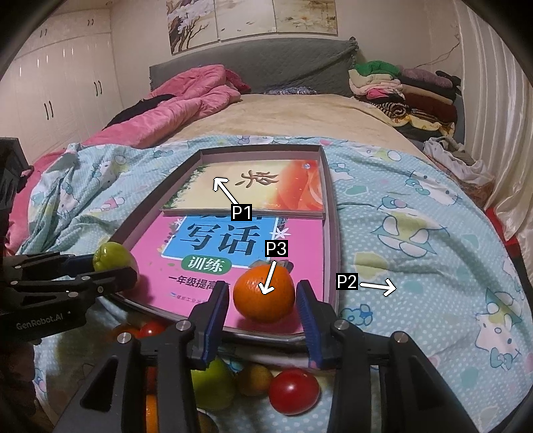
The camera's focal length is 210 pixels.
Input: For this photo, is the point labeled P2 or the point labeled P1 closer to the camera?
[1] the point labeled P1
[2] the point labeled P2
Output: [2]
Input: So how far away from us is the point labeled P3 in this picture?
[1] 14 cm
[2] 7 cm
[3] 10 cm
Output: [3]
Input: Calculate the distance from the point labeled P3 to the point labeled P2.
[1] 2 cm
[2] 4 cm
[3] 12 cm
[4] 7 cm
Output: [3]
